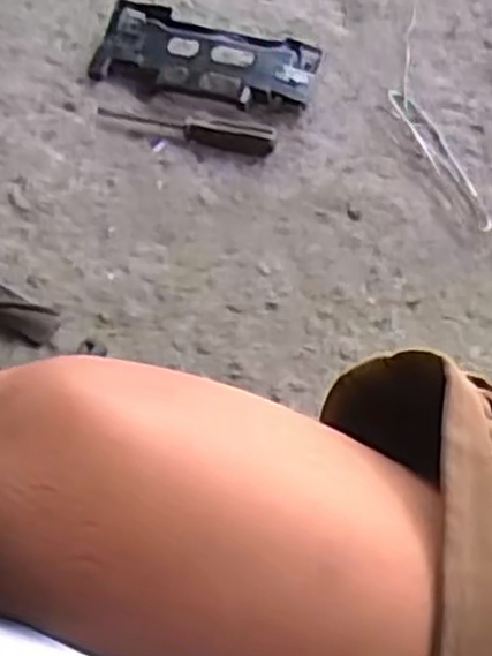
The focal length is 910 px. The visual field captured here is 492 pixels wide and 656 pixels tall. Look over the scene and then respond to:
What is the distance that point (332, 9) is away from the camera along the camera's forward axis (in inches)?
38.21

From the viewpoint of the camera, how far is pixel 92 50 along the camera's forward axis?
926 mm

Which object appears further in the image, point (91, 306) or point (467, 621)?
point (91, 306)

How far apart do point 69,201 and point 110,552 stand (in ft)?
2.076

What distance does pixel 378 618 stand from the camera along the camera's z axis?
0.230 metres

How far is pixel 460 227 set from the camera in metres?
0.808

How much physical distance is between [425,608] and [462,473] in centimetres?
4.0

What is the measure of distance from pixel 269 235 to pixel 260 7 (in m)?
0.296

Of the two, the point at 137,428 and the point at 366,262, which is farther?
the point at 366,262

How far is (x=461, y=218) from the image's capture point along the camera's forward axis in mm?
812

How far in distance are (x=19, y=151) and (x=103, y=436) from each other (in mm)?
662

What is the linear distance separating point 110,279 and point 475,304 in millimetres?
306

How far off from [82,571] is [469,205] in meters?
0.668

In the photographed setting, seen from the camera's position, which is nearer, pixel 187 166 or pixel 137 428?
pixel 137 428

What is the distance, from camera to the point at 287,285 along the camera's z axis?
0.769 metres

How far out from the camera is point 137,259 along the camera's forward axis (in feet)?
2.564

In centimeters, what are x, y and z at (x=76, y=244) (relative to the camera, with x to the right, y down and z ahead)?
(-14.4, -6.9, 79.5)

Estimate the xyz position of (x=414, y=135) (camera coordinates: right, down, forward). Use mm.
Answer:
(157, -178, 859)

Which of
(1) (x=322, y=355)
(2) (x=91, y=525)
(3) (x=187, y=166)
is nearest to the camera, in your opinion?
(2) (x=91, y=525)

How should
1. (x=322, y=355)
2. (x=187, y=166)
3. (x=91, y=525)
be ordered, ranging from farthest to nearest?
(x=187, y=166) > (x=322, y=355) > (x=91, y=525)

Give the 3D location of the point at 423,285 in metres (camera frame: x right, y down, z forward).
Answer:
(0.151, -0.036, 0.772)

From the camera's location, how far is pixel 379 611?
232mm

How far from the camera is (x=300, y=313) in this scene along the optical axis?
754mm
